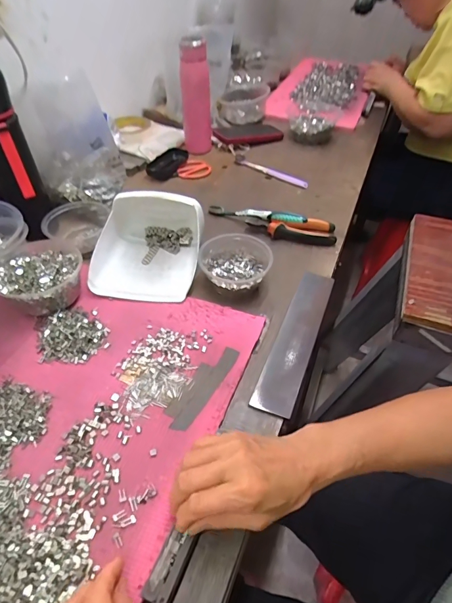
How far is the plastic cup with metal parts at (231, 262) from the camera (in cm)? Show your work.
Edges: (198, 261), (273, 261)
Physical size across the view ≈ 11.1 cm
Size in the image = 273 - 198 = 75 px
Focal length ≈ 380 px
Distance from the camera = focal length · physical size / size in the image = 380 · 11.1 / 75 = 56.2 cm
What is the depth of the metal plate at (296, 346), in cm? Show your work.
Edges: (316, 273), (267, 413)
Physical size across the view ≈ 19.9 cm
Size in the image = √((316 - 267)² + (413 - 273)²) = 148 px
Distance from the camera = focal length · physical size / size in the image = 380 · 19.9 / 148 = 51.1 cm
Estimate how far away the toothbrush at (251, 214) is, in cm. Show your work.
Edges: (208, 210), (307, 219)
Physical size across the view ≈ 17.7 cm
Size in the image = √((307 - 208)² + (219 - 210)²) = 99 px
Distance from the camera = focal length · physical size / size in the image = 380 · 17.7 / 99 = 67.9 cm
